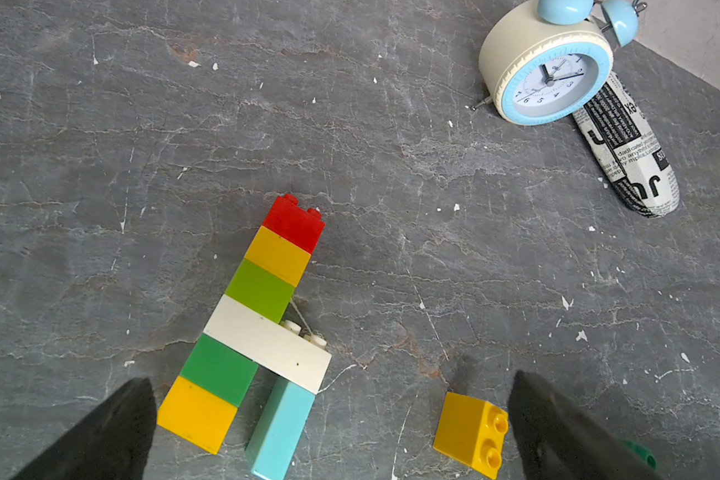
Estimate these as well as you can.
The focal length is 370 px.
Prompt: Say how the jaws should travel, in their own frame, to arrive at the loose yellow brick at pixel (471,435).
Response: Using the gripper's own axes, the move from the fingertips to the loose yellow brick at pixel (471,435) is 7.5 centimeters right, 11.4 centimeters down and 6.3 centimeters forward.

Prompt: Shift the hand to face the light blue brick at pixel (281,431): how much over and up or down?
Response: 2.5 centimeters left and 8.6 centimeters down, roughly.

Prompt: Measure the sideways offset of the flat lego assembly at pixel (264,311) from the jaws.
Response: Around 3.5 centimeters left.

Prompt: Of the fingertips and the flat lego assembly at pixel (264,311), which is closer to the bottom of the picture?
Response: The fingertips are closer to the bottom edge than the flat lego assembly at pixel (264,311).

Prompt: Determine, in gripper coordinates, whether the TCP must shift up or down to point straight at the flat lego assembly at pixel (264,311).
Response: To aim directly at the flat lego assembly at pixel (264,311), the end effector must shift, in its own frame, down.

